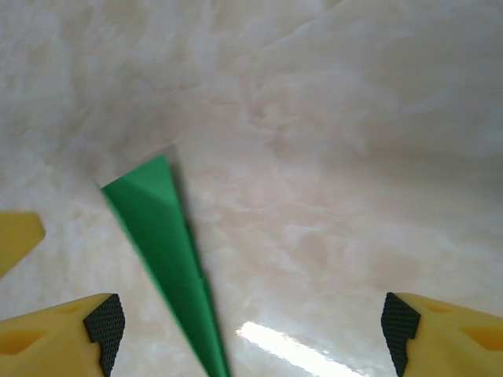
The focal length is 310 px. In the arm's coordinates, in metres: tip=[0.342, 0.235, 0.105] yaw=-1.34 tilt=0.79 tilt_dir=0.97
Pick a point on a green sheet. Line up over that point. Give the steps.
Green sheet: pixel (142, 198)
Where the gripper would land: (346, 269)
Offset right in the picture ≈ -0.162 m
Offset up in the picture ≈ 0.046 m
Picture right, in the arm's axes = (cos(yaw), sin(yaw)) = (cos(-1.34), sin(-1.34)) = (0.229, -0.973)
Picture up, in the arm's axes = (-sin(yaw), cos(yaw)) = (0.973, 0.229)
Move = offset right · picture right + offset up · picture up = -0.162 · (0.229, -0.973) + 0.046 · (0.973, 0.229) = (0.008, 0.168) m
New position = tip + move = (0.342, 0.235) + (0.008, 0.168) = (0.350, 0.403) m
Distance to move = √(0.008² + 0.168²) = 0.168 m
Lined up before moving (within 0.02 m)? 0.168 ≥ 0.02, so no
